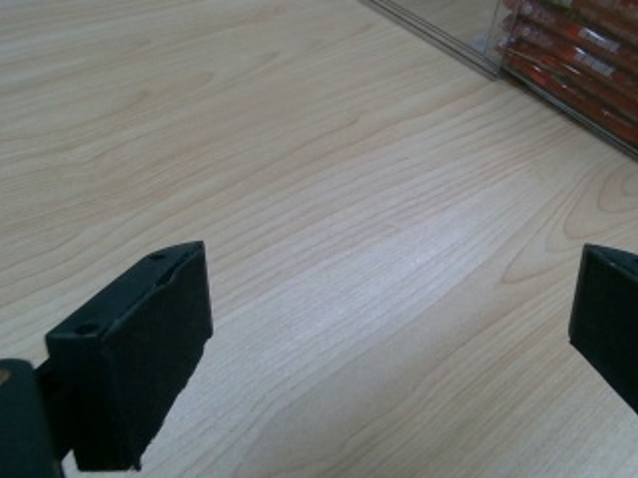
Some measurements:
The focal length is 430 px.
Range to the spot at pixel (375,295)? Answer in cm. Its depth is about 17.9 cm.
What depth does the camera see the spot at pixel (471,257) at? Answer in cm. Roughly 19.0 cm from the viewpoint.
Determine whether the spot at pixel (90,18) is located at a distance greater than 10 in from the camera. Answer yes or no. Yes.
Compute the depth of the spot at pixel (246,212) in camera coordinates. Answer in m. About 0.209 m from the camera.
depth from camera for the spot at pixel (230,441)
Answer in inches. It's 5.7 in away.
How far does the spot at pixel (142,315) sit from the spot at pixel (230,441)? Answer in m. About 0.091 m, straight-line.
